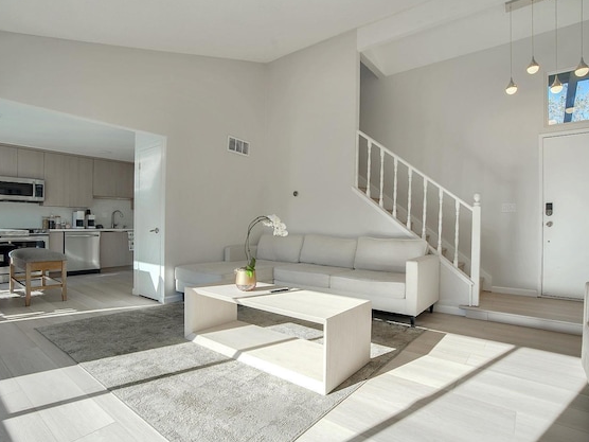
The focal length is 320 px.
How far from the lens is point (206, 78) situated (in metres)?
4.47

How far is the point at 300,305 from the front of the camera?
7.16 ft

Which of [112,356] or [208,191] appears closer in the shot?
[112,356]

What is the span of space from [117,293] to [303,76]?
4154 millimetres

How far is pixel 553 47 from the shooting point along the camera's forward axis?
3.95 metres

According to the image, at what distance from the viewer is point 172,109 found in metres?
4.13

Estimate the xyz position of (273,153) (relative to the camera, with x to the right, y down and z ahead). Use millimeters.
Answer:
(-333, -1110, 5272)

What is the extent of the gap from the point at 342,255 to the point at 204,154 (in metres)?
2.33

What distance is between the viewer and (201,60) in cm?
441

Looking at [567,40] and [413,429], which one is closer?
[413,429]

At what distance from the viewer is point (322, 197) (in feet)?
15.4

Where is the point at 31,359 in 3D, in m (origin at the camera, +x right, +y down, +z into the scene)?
(-1.87, 0.99, 2.35)

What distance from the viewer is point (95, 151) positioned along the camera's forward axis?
625 centimetres

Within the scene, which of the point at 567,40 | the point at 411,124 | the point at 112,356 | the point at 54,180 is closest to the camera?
the point at 112,356

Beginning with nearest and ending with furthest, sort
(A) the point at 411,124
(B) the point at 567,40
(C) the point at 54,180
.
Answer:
(B) the point at 567,40 → (A) the point at 411,124 → (C) the point at 54,180

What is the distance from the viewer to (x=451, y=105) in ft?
15.4

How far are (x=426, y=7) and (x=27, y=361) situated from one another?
516cm

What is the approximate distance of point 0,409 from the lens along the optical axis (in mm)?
1729

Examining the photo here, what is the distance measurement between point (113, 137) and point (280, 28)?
3.13m

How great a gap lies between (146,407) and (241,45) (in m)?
4.20

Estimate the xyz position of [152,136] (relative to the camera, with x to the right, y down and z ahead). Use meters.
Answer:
(-1.80, -1.07, 4.13)

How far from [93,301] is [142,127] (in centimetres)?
222
